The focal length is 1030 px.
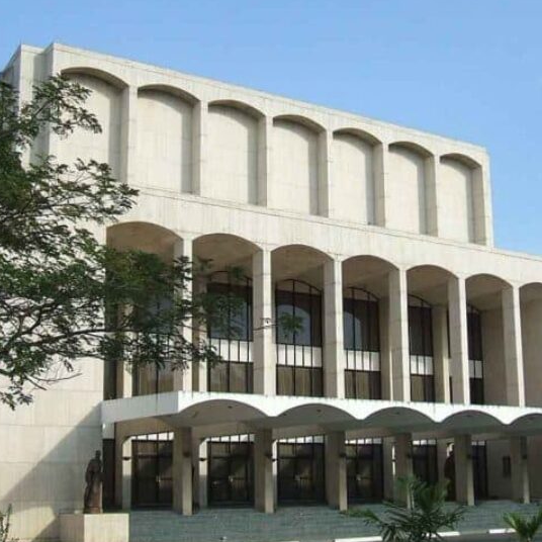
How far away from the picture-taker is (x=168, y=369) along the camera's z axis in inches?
1480

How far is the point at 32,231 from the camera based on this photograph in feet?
54.4

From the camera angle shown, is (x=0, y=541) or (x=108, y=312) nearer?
(x=108, y=312)

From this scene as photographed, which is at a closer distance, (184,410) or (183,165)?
(184,410)

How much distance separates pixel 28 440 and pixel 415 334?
65.3 ft

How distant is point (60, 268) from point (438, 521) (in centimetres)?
739

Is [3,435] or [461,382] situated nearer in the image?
[3,435]

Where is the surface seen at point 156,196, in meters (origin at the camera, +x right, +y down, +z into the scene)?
(-3.98, -2.58, 35.68)

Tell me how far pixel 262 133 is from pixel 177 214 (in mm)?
7857

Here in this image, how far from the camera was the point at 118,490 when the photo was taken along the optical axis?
3737cm

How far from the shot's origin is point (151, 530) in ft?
99.8

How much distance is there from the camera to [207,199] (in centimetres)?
3692

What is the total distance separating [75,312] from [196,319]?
8.29 feet

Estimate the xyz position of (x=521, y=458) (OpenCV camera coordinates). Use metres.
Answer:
(10.10, 7.57, 41.39)

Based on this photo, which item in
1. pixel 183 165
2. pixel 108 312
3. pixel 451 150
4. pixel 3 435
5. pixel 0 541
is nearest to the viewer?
pixel 108 312

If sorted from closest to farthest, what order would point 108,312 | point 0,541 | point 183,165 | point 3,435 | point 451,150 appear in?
1. point 108,312
2. point 0,541
3. point 3,435
4. point 183,165
5. point 451,150

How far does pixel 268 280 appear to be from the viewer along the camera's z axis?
37.2 meters

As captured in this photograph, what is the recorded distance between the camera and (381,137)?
149 feet

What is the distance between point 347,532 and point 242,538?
172 inches

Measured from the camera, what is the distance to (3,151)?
52.0ft

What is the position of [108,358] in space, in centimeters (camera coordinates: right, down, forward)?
(-285, 154, 1808)

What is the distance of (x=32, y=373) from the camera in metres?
16.4

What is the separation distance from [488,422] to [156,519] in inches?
500
